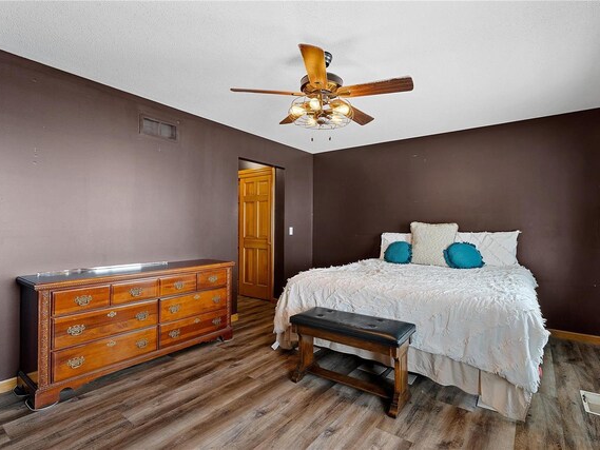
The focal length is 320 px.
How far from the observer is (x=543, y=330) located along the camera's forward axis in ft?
6.16

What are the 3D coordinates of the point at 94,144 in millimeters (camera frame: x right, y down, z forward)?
(-1800, -704, 2887)

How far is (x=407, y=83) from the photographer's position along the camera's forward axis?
2081 mm

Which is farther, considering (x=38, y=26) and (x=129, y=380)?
(x=129, y=380)

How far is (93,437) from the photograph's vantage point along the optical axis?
73.8 inches

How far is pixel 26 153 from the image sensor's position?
2519mm

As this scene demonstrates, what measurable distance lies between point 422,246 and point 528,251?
1184 mm

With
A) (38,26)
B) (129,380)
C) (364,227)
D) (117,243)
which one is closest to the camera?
(38,26)

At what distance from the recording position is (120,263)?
120 inches

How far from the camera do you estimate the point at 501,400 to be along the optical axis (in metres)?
1.97

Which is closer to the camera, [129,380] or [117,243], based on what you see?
[129,380]

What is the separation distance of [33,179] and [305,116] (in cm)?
216

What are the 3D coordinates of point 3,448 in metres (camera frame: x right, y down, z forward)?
(-1.60, 1.21, 1.79)

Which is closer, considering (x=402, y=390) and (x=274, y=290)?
(x=402, y=390)

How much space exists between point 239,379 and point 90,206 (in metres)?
1.95

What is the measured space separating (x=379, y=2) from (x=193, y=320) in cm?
289

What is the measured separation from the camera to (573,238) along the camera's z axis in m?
3.36

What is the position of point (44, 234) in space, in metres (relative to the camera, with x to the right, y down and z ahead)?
(-2.00, 0.07, 2.60)

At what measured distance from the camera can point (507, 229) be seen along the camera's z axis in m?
3.75

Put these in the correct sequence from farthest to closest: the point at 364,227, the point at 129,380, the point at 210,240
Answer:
1. the point at 364,227
2. the point at 210,240
3. the point at 129,380

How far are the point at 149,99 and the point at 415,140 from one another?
133 inches

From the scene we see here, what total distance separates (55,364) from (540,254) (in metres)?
4.63

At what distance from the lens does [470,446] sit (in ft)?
5.64
